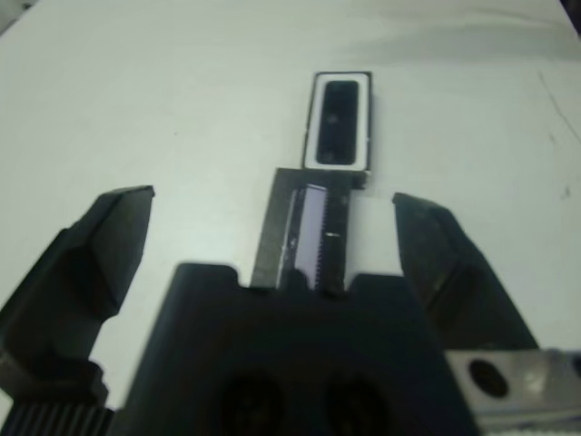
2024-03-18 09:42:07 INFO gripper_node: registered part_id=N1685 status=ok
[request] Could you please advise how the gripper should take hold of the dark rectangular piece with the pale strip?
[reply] Centre the jaws on either side of it and close them gently on its long edges, keeping clear of the pale strip.
[request] whats closer to the camera the spot at <257, 213> or the spot at <17, 89>
[reply] The spot at <257, 213> sits closer.
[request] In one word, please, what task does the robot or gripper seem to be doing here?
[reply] Grasping
[request] From where this photo was taken, how far away is the point @ <309, 238>?
[reply] 165 mm from the camera.
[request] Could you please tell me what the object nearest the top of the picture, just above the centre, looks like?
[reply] It looks like a small rectangular block with a white-bordered face and a dark panel in the middle.
[request] How far away from the viewer does the spot at <345, 137> sit?
[reply] Depth: 203 mm.
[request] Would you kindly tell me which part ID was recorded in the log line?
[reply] The recorded part ID is N1685.
[request] Assess if the box @ <317, 123> is at a larger distance from the camera than the spot at <372, 50>.
[reply] No.
